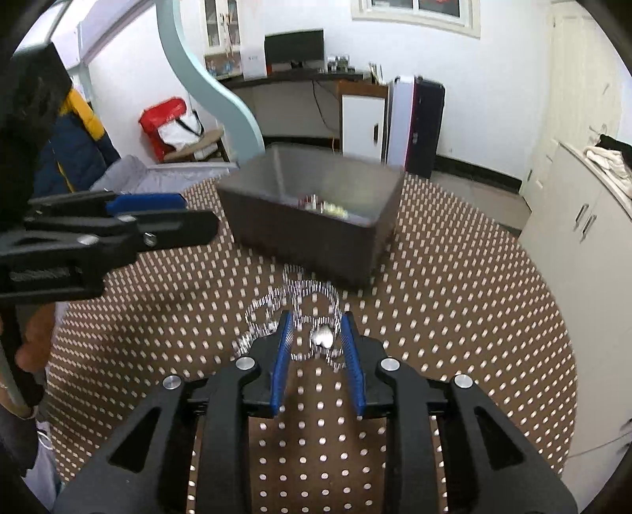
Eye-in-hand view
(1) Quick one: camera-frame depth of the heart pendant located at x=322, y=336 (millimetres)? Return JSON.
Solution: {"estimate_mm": 154}
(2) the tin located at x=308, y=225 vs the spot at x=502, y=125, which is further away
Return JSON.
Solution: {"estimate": "spot at x=502, y=125"}
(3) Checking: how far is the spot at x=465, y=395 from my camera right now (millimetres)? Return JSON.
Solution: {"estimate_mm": 56}
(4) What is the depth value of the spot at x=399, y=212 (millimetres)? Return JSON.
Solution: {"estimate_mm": 253}
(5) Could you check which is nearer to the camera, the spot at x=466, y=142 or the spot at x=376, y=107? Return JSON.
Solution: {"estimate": "spot at x=376, y=107"}
